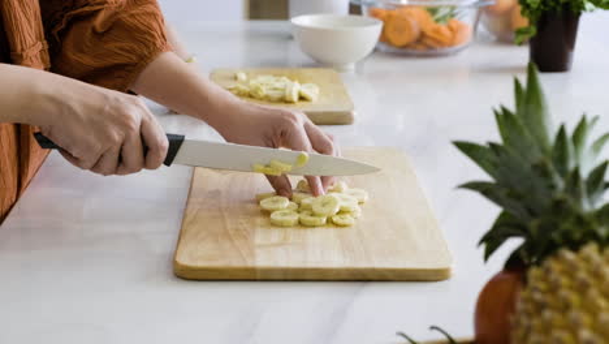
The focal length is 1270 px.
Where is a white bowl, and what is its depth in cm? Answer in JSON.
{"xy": [336, 38], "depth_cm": 174.2}
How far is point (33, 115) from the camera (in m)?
1.125
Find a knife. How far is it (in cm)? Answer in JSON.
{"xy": [247, 157], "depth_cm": 121.6}
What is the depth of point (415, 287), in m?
1.097
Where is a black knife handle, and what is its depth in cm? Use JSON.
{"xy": [168, 158], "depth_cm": 120.1}
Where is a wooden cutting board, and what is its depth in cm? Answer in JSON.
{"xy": [312, 249], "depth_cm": 113.3}
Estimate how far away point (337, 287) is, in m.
1.093
